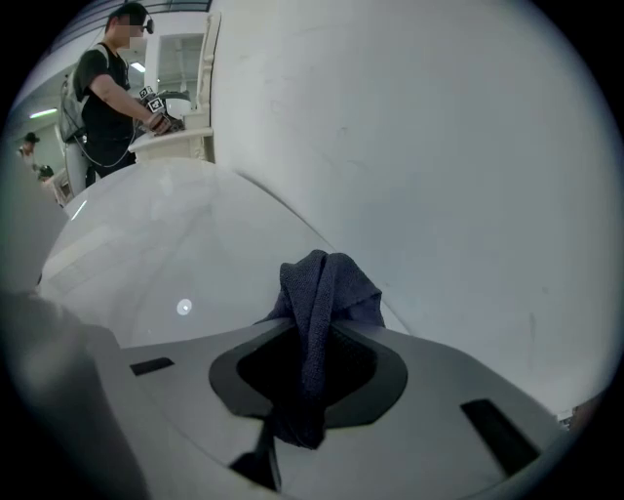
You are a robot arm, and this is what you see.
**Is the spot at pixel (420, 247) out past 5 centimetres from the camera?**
Yes.

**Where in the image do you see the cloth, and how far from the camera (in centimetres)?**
(327, 292), 10.3 centimetres

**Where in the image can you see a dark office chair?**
I don't see any dark office chair in this image.

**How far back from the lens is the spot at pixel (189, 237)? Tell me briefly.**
That's 15.4 centimetres.

